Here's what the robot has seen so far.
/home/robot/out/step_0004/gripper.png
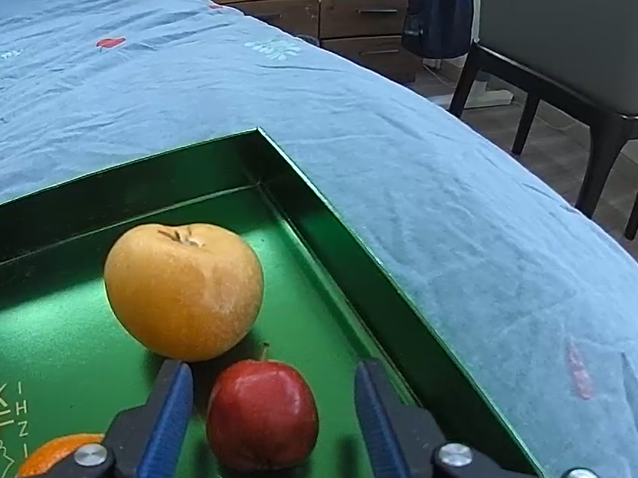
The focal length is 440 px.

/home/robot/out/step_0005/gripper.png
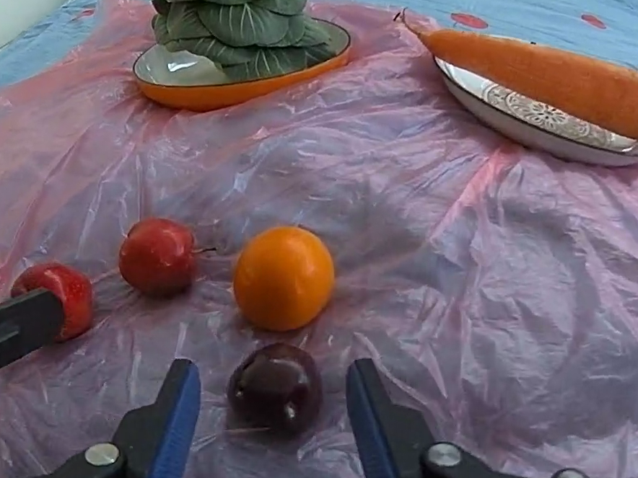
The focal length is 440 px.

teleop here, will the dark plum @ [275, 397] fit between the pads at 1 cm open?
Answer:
No
